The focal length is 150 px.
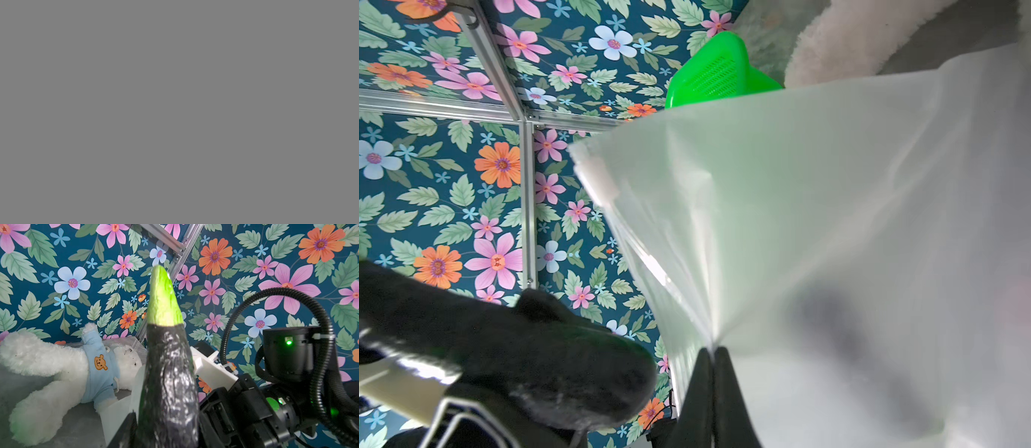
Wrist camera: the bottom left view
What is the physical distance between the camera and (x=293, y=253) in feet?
1.489

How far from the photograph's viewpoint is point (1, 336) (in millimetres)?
322

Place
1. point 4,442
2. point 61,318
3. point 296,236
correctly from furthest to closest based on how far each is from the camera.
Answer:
point 296,236
point 61,318
point 4,442

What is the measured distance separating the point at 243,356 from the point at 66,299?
572 mm

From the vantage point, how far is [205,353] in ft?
0.760

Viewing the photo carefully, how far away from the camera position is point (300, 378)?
192 mm

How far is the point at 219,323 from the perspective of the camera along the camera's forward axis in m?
0.582

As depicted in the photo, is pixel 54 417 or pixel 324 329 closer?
pixel 324 329

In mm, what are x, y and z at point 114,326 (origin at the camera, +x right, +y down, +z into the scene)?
(-253, -36, 573)

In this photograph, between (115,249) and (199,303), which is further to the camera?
(199,303)

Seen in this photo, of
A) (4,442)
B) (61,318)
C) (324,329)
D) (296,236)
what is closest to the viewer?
(324,329)

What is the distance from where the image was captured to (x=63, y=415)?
253mm

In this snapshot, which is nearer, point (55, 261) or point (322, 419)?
point (322, 419)

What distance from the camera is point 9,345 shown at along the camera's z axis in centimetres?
22.7

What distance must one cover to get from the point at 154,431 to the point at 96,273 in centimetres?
45.4

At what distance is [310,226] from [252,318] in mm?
260

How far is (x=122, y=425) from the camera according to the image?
80mm

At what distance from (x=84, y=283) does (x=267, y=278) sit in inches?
21.26

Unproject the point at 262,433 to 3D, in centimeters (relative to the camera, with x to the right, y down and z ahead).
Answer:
(7.2, 8.1, 14.3)

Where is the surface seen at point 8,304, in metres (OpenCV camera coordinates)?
(-0.371, -0.063, 0.302)

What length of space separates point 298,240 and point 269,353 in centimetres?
41.6

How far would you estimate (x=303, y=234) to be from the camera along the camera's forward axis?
17.22 inches

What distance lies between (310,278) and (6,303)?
2.445 ft
